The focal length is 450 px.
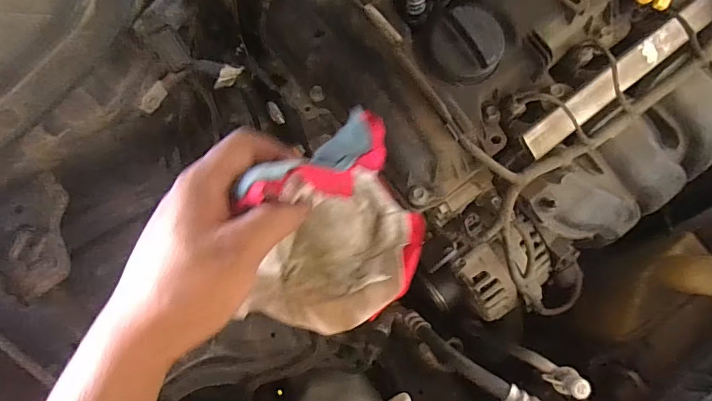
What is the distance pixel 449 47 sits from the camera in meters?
0.391

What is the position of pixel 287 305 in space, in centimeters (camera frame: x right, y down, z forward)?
(-4.6, 7.0, 30.0)

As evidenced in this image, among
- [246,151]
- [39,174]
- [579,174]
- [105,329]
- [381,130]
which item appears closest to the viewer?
[105,329]

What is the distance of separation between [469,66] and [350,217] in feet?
0.614

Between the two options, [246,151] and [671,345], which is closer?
[246,151]

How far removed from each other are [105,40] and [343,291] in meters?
0.248

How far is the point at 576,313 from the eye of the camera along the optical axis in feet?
1.997

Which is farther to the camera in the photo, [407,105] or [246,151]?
[407,105]

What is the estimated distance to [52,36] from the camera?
0.298 metres

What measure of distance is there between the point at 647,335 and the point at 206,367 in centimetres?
47.5

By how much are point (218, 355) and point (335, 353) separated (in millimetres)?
142

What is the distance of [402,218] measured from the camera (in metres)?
0.306

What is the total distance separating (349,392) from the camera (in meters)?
0.509

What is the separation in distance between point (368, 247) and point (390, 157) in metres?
0.126

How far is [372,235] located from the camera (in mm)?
299

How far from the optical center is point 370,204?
1.015ft

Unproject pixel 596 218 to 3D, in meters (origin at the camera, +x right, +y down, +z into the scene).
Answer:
(0.241, 0.018, 0.452)

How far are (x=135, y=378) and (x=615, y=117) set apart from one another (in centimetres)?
44.6

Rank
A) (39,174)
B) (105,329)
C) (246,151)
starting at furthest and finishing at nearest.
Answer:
(39,174), (246,151), (105,329)

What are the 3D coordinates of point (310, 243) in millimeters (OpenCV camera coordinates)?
(-28, 27, 282)

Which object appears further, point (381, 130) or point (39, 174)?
point (39, 174)

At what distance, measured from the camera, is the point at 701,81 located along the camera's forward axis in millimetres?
448

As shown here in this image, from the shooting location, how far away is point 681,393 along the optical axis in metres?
0.453
